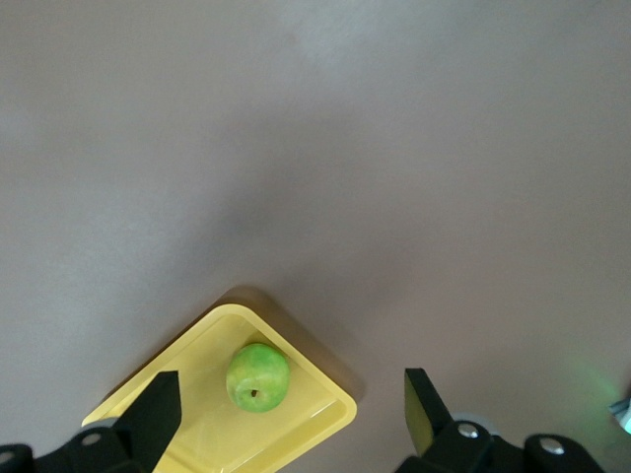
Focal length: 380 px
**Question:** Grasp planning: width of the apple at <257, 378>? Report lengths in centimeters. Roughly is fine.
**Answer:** 8 cm

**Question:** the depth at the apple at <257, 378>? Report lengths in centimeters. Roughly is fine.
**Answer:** 46 cm

